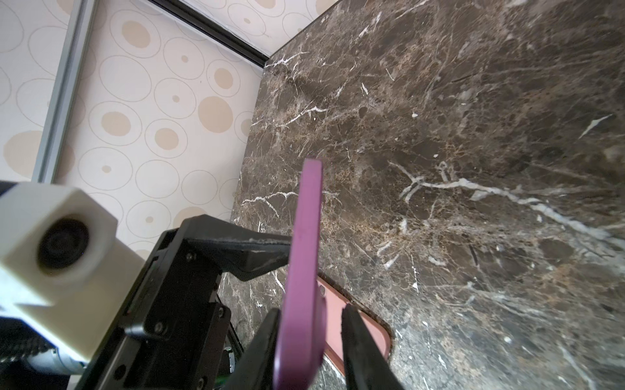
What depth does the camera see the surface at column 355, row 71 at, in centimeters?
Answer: 35.1 centimeters
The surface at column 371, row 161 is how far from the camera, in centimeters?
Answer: 29.3 centimeters
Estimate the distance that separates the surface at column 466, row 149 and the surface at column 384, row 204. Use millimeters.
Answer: 98 millimeters
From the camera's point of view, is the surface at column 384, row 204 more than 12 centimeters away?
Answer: Yes
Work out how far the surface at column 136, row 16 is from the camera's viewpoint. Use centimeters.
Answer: 56.6 centimeters
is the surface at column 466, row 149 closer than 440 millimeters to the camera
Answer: Yes
